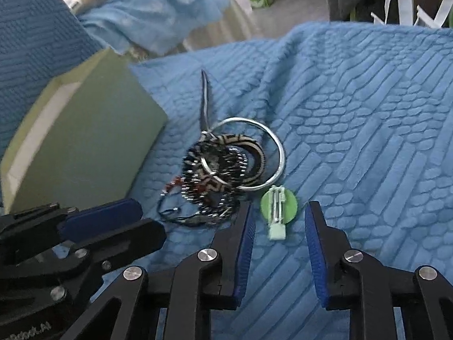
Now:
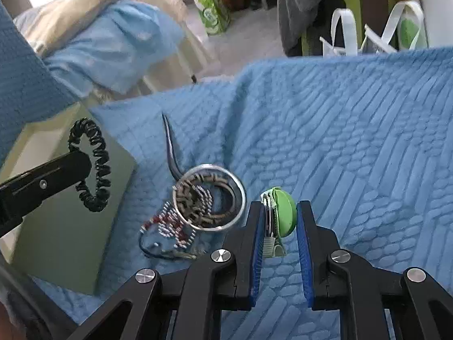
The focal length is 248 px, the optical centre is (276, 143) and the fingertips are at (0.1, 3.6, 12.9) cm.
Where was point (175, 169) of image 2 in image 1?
[206, 127]
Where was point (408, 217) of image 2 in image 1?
out of view
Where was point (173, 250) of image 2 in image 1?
[194, 216]
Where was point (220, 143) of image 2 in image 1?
[263, 99]
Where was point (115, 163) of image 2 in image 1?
[144, 119]
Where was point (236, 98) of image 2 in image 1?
[285, 54]
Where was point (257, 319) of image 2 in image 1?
[286, 308]
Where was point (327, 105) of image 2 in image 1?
[386, 70]
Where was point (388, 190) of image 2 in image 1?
[451, 170]
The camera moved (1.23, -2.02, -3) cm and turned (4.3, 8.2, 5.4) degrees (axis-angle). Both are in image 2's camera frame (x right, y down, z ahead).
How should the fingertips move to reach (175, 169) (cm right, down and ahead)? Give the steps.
In image 1: (206, 127)
Lens distortion: too large to triangulate
Depth by eye ≈ 24.0 cm
Right of the camera ≈ -10.4 cm
Down from the camera ≈ 2.7 cm
Offset = (right, down, depth) - fingertips = (-10.4, 2.7, 24.0) - (0.1, 3.6, 12.9) = (-10.5, -0.9, 11.1) cm
Between the fingers? no
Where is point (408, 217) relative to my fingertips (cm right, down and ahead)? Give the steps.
In image 1: out of view, so can't triangulate
Depth by eye ≈ 17.6 cm
Right of the camera ≈ 10.8 cm
Down from the camera ≈ 6.1 cm
Offset = (right, down, depth) - fingertips = (10.8, 6.1, 17.6) - (0.1, 3.6, 12.9) = (10.7, 2.5, 4.7) cm
Between the fingers? no
